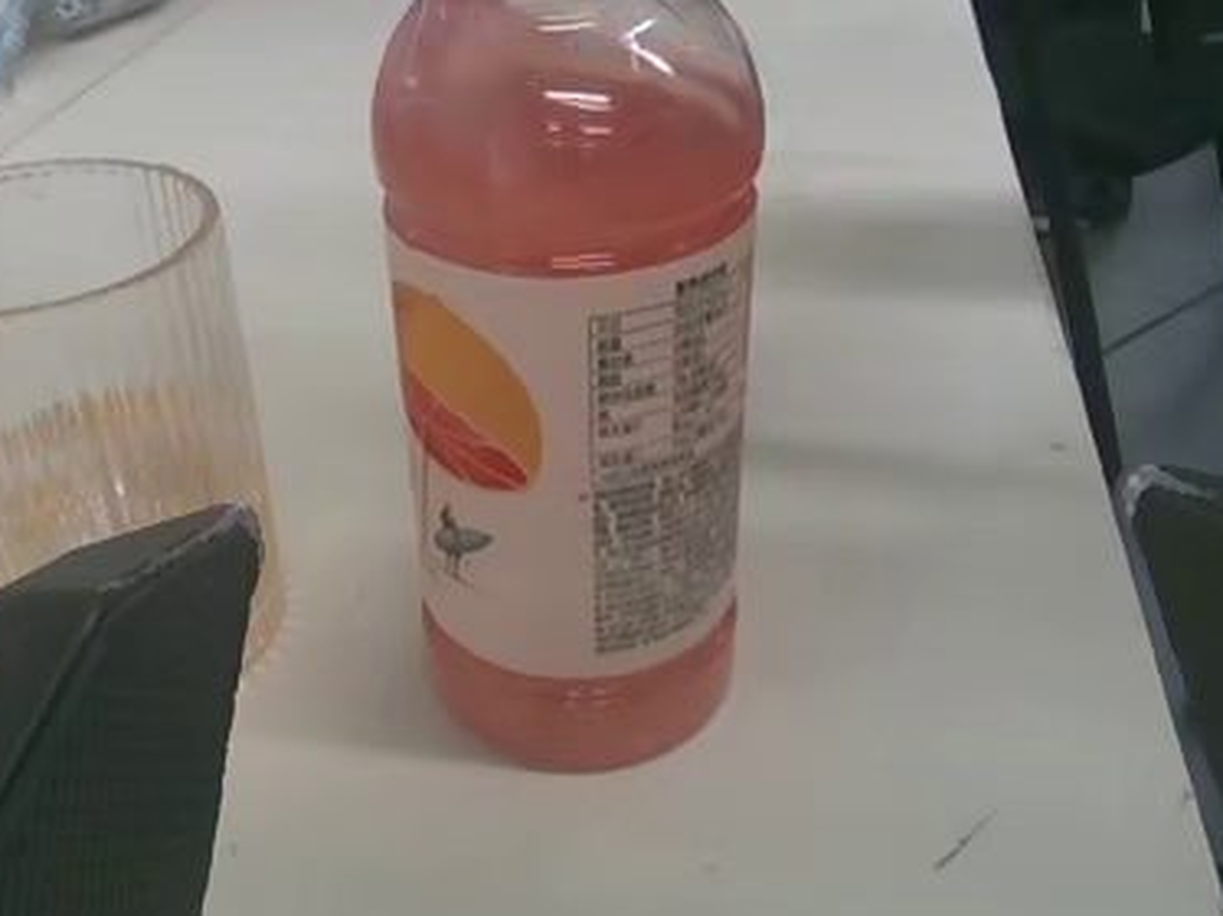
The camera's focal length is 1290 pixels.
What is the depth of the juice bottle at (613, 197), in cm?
19.7
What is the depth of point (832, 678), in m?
0.260
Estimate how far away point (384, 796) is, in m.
0.239
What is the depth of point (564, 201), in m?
0.188
